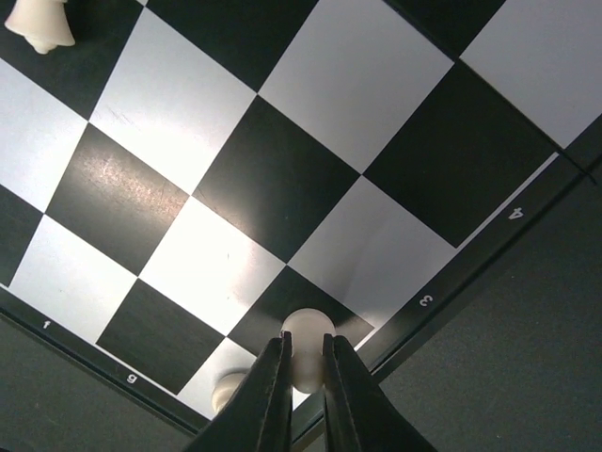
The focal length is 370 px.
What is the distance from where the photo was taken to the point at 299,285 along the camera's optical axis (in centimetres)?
10.3

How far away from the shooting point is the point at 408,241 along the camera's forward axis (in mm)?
96

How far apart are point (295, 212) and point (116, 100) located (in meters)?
0.053

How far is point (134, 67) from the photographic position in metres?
0.087

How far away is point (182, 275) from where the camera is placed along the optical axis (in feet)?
0.348

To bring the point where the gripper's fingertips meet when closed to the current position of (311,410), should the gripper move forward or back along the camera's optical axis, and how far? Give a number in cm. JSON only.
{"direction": "forward", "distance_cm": 2.3}

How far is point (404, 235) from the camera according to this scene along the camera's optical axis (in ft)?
0.312

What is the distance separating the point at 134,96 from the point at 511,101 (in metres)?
0.088

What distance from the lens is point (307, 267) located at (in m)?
0.101

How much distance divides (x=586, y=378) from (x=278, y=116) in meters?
0.130

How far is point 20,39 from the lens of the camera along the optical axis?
88 millimetres

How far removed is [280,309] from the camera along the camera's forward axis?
0.107m

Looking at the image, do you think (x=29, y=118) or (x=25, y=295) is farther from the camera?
(x=25, y=295)

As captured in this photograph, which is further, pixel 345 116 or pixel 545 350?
pixel 545 350

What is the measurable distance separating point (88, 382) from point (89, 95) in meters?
0.115

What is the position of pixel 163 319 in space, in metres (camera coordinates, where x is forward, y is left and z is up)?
(0.112, 0.041, -0.028)

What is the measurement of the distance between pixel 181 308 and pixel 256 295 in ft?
0.079

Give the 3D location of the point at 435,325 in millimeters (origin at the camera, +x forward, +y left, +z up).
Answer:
(103, -39, -28)

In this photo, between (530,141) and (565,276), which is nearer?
(530,141)

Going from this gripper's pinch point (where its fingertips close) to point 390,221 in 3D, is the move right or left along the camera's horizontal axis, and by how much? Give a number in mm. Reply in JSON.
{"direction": "right", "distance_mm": 21}

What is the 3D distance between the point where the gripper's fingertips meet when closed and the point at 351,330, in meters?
0.017

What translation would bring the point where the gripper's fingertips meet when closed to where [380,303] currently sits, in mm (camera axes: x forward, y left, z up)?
(7, -20, 12)

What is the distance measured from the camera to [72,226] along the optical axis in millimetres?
104

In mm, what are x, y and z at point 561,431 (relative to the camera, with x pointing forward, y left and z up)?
(129, -93, -72)

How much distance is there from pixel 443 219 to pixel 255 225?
0.048 m
